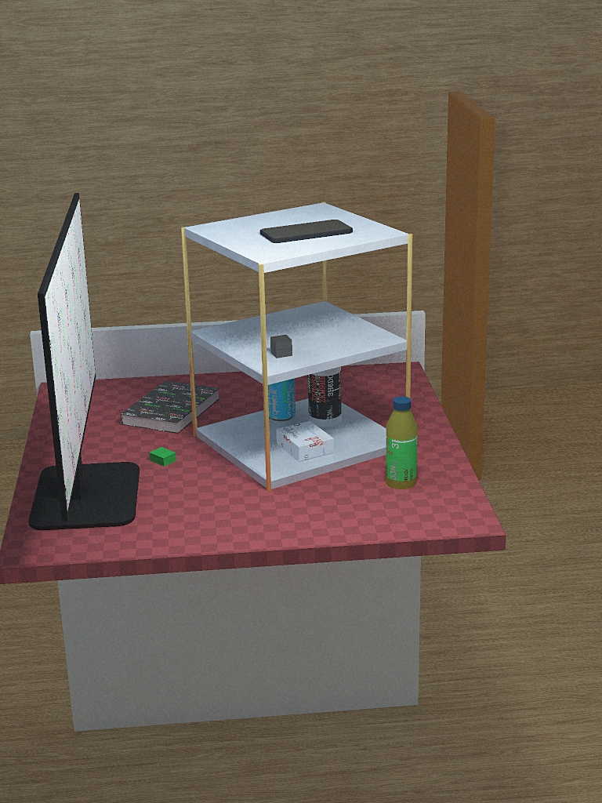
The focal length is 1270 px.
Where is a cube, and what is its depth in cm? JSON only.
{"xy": [281, 346], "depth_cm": 213.2}
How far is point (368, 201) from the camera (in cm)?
437.4
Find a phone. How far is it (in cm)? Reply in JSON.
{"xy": [306, 230], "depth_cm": 212.7}
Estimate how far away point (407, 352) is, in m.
2.204
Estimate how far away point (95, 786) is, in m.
2.771
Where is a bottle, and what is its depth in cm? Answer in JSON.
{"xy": [401, 445], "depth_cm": 210.2}
